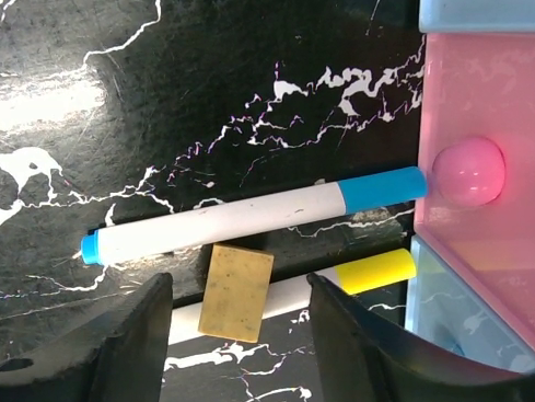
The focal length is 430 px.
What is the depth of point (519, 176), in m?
0.10
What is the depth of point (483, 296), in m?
0.13
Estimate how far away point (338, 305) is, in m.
0.11
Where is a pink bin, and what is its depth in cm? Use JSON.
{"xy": [502, 215], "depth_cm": 11.3}
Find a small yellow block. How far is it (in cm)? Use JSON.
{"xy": [240, 272], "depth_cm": 15.1}
